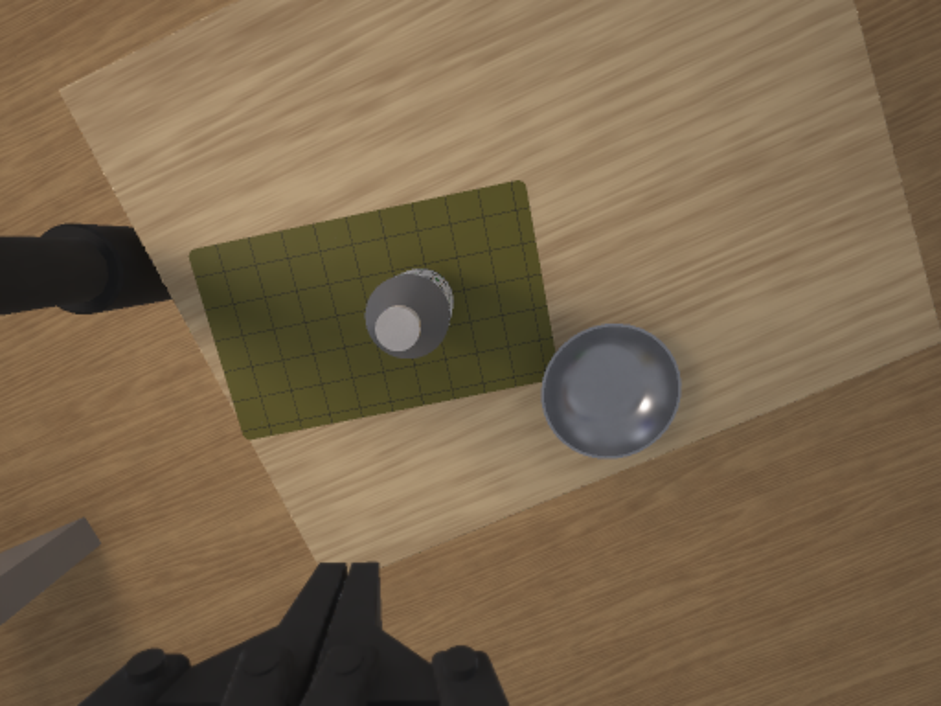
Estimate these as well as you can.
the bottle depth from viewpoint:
35.7 centimeters
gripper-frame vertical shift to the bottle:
1.7 centimeters up
